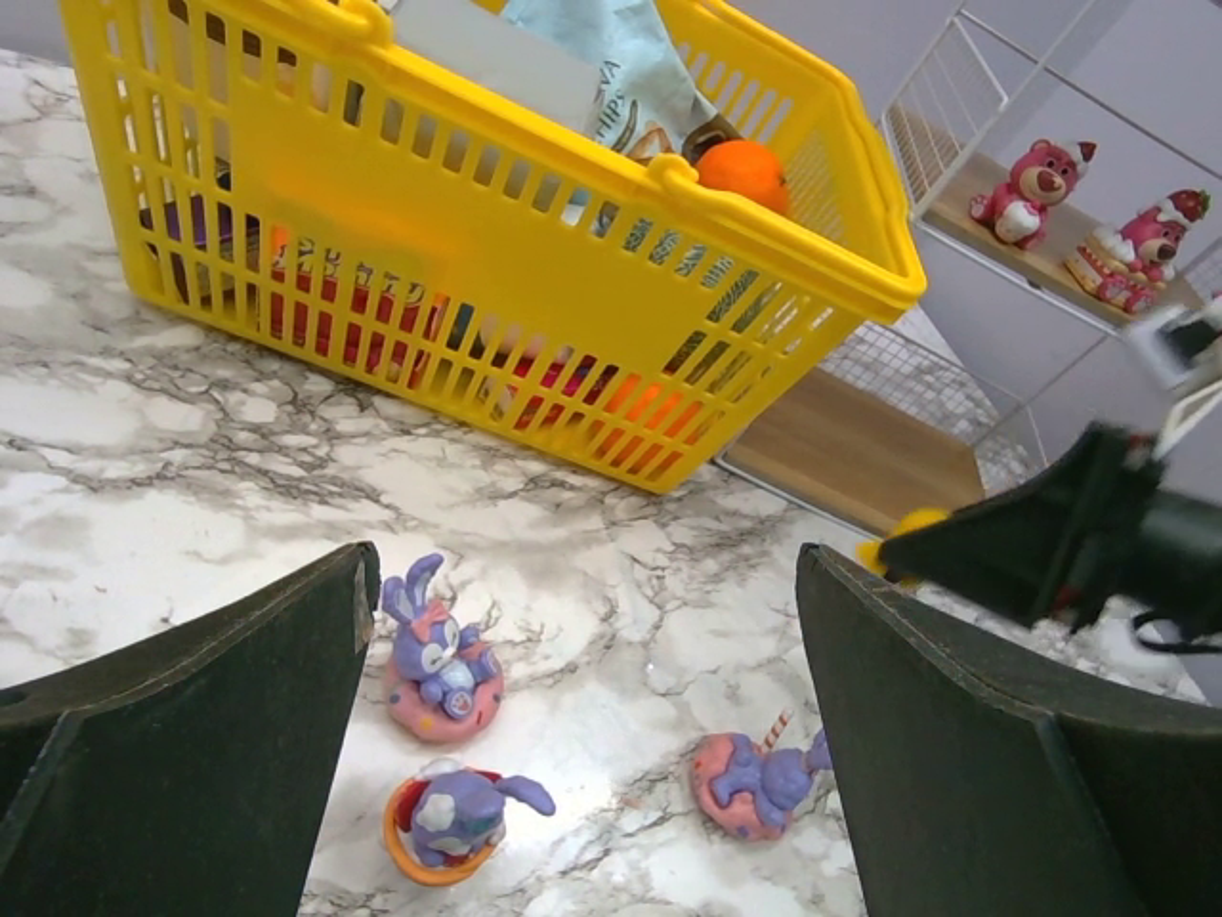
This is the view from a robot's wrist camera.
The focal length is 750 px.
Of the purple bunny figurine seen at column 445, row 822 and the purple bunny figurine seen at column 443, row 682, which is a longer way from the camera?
purple bunny figurine seen at column 443, row 682
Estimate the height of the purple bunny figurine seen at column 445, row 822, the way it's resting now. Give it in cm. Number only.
8.6
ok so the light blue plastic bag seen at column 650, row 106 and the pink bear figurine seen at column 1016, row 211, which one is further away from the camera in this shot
light blue plastic bag
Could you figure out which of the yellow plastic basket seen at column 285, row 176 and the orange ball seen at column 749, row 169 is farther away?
orange ball
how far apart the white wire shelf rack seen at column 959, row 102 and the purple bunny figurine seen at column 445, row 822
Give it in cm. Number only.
50.1
